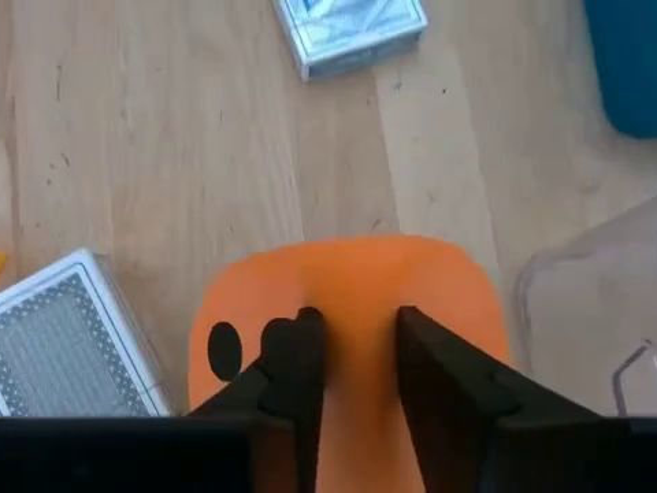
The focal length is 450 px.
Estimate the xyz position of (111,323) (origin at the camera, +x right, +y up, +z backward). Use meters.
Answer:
(-0.094, -0.034, -0.188)

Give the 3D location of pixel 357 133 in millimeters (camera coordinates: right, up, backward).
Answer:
(15, 58, -227)

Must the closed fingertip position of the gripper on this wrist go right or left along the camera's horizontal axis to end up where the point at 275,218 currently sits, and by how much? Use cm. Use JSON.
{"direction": "left", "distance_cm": 3.3}

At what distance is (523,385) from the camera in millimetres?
66

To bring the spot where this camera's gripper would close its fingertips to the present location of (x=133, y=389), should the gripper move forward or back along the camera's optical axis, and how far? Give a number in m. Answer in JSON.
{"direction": "forward", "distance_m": 0.074}

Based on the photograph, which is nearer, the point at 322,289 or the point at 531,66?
the point at 322,289

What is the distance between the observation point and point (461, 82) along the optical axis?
234 mm

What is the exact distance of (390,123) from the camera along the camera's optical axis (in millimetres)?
228

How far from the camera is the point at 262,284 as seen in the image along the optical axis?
0.114 meters

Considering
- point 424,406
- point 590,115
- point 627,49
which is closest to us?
point 424,406

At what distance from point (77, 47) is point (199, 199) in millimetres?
107

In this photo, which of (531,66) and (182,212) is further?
(531,66)

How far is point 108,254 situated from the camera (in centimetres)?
21.1

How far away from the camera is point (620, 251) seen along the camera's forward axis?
22.2 centimetres

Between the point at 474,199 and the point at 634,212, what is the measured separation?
0.082m

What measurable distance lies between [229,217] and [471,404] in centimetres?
17.3

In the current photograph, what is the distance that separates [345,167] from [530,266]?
10.3 centimetres

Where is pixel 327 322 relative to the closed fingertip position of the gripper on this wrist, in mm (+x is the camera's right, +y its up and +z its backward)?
(-7, 2, 13)

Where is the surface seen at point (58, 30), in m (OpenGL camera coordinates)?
(-0.144, 0.115, -0.228)

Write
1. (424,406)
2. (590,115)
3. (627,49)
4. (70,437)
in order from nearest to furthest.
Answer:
(70,437), (424,406), (627,49), (590,115)

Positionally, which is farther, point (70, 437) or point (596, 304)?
point (596, 304)

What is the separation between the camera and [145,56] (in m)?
0.228

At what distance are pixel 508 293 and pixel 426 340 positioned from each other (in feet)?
0.494

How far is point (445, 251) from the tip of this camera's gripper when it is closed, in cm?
2.9

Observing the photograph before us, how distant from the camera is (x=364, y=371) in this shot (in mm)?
93

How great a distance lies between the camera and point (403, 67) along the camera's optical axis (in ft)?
0.766

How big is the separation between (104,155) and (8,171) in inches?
1.91
